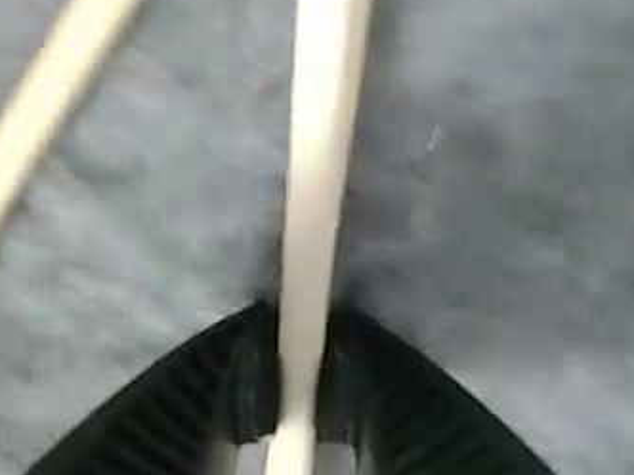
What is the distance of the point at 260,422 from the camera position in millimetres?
119

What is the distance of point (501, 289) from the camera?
0.405 feet

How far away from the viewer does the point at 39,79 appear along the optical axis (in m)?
0.11

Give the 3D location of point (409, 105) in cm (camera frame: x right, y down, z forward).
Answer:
(1.2, -1.7, 11.0)

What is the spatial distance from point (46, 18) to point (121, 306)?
46 mm

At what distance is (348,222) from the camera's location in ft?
0.40

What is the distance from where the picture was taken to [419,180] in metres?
0.12

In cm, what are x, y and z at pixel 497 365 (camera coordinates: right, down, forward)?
(2.7, 1.9, 13.1)

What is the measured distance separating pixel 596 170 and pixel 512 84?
0.054ft

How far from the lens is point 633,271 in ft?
0.39

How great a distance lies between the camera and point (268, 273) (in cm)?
13.1

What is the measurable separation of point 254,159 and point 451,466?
0.05 meters

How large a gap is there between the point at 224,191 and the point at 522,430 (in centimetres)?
6.0

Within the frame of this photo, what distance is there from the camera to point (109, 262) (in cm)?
13.2

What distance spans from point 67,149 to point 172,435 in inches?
1.75

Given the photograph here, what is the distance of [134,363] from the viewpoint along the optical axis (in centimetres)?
14.3

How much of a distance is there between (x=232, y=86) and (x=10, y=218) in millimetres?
41

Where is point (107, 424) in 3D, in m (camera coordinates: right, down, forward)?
(-0.024, 0.022, 0.103)
